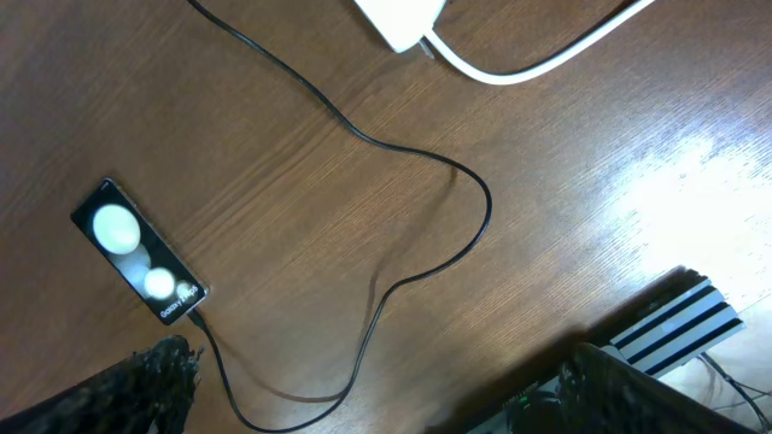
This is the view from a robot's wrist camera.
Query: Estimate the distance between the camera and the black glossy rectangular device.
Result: roughly 424 mm
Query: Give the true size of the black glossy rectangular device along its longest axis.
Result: roughly 163 mm
